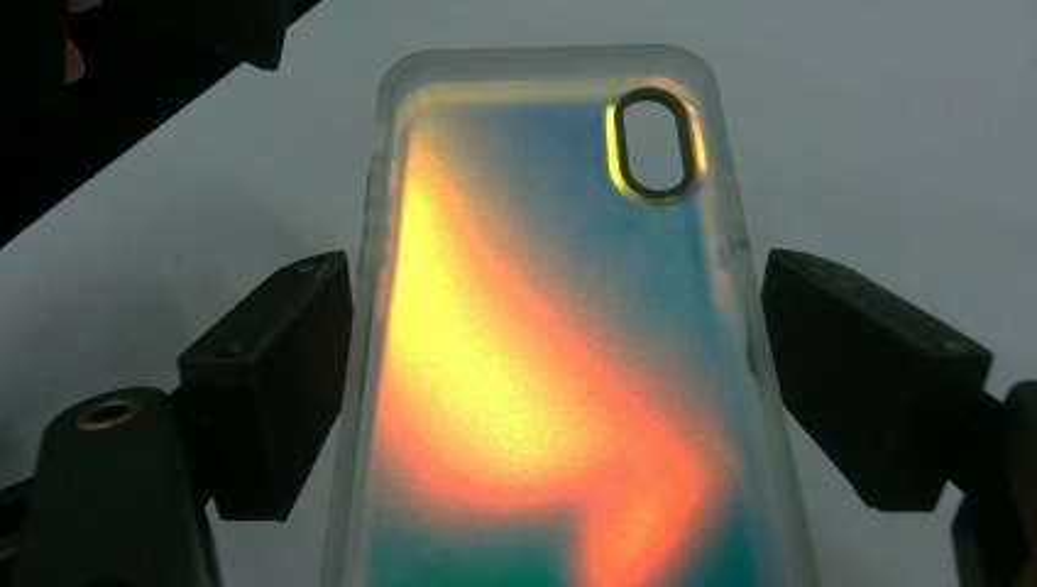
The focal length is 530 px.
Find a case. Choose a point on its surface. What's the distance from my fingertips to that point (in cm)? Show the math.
Where the fingertips would meet: pixel (559, 324), depth: about 11.2 cm
Case: pixel (539, 245), depth: about 9.3 cm
Ahead = object depth - fingertip depth = 9.3 - 11.2 = -1.9 cm
Right of the fingertips: about -0.5 cm
Down from the fingertips: about -1.5 cm
Straight-line distance = sqrt(ahead^2 + right^2 + down^2) = sqrt((-1.9)^2 + (-0.5)^2 + (-1.5)^2) = 2.5 cm
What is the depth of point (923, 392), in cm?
6.7
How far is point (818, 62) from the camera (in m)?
0.216
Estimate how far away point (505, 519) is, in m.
0.074
